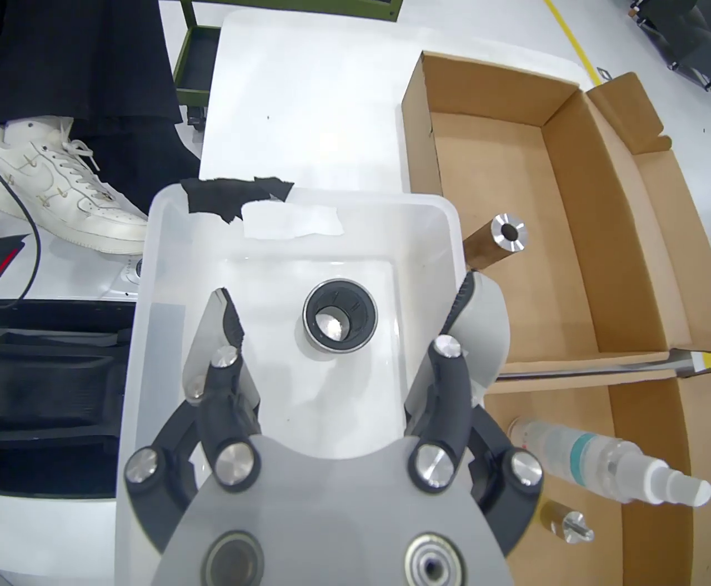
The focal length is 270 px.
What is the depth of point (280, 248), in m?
0.254
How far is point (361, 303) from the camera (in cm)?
18.9
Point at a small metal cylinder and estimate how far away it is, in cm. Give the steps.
Pixel: (500, 238)
Opposite edges: (485, 224), (502, 258)
Size in the image = sqrt((502 - 485)**2 + (258 - 224)**2) = 38 px
Actual size ~ 3.5 cm
Distance = focal length * actual size / size in the image = 270 * 3.5 / 38 = 24.9 cm
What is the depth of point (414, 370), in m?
0.234
